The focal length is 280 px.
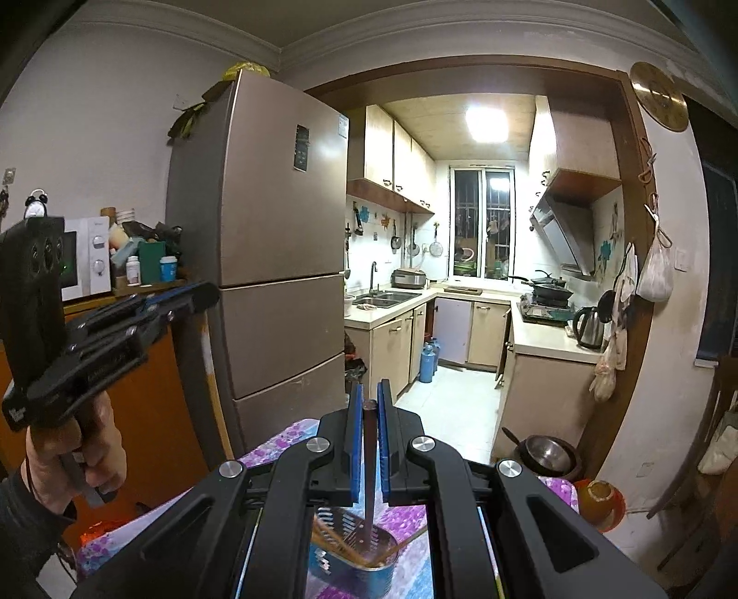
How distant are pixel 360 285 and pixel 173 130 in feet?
6.41

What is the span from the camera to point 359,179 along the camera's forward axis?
166.5cm

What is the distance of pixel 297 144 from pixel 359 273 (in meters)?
1.69

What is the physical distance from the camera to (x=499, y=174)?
8.945ft

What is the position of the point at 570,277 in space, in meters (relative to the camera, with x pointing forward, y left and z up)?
(1.904, -1.681, 0.305)

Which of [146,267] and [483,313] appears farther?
[483,313]

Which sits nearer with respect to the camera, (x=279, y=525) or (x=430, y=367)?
(x=279, y=525)

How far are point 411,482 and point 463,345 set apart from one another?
291.6 cm

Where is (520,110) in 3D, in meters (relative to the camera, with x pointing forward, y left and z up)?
(1.439, -1.109, 1.482)

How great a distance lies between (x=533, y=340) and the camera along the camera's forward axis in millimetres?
1287

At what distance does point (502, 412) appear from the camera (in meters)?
1.33

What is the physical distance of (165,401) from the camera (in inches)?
30.67

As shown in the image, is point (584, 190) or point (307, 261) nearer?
point (307, 261)

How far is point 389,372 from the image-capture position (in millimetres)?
1948

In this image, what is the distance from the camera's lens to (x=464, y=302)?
8.906 feet

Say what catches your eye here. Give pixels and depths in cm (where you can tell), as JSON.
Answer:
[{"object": "microwave", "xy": [88, 263]}, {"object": "floral striped cloth", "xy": [276, 442], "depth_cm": 66.4}, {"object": "darker chopstick", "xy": [369, 465]}, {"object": "tall fridge", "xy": [276, 253], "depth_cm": 84.9}, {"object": "metal bowl", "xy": [548, 454], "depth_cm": 110.5}, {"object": "perforated metal utensil holder", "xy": [332, 565]}]

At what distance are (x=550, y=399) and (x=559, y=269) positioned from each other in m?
1.85

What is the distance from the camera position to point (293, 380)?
98.1cm
